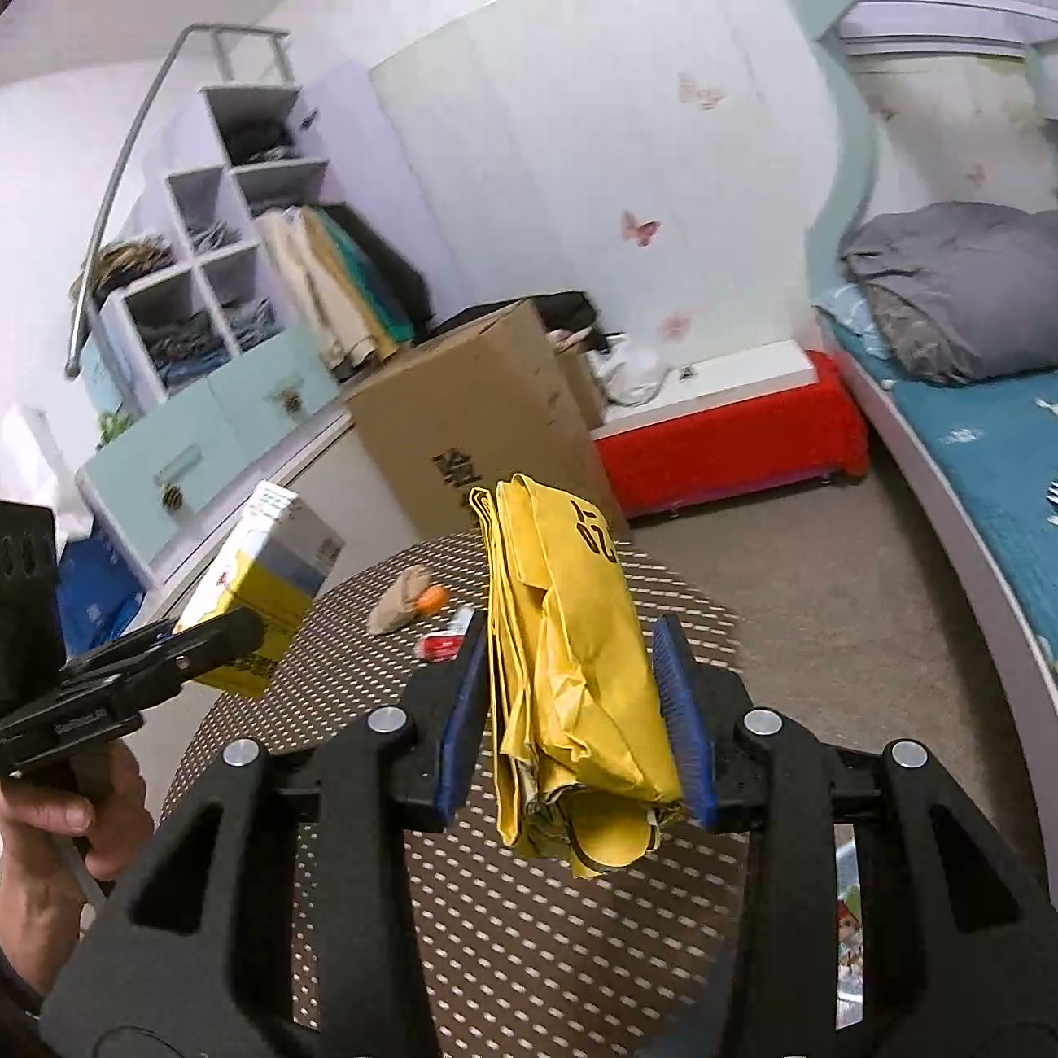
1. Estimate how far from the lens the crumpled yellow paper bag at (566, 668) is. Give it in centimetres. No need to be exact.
Maybe 9 cm.
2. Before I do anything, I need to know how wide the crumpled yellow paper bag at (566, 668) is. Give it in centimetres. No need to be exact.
It measures about 3 cm.
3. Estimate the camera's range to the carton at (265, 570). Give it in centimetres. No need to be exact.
Looks like 17 cm.
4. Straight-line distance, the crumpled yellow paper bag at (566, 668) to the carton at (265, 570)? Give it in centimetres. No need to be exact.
~15 cm
